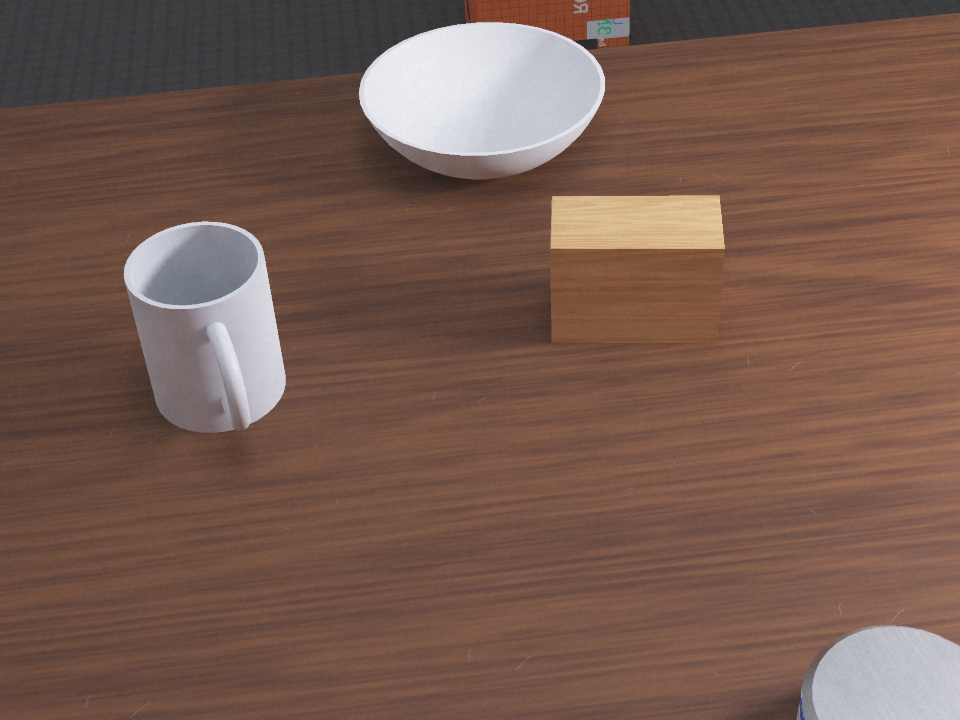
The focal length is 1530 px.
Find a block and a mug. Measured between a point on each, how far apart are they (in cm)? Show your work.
Block: at (636, 269), depth ≈ 82.6 cm
Mug: at (207, 329), depth ≈ 77.4 cm
Difference in the image plane ≈ 22.5 cm
Depth difference = 82.6 − 77.4 = 5.2 cm
Straight-line distance = √(difference in the image plane² + depth difference²) = √(22.5² + 5.2²) = 23.1 cm
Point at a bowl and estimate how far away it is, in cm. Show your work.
Pixel: (482, 97)
Edges: (360, 100), (601, 100)
Size in the image = 601 − 360 = 241 px
Physical size ≈ 15.4 cm
Depth = focal length × physical size / size in the image = 1530 × 15.4 / 241 = 97.8 cm
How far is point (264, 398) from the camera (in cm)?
82.5
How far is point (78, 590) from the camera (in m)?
0.746
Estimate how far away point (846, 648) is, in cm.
65.8
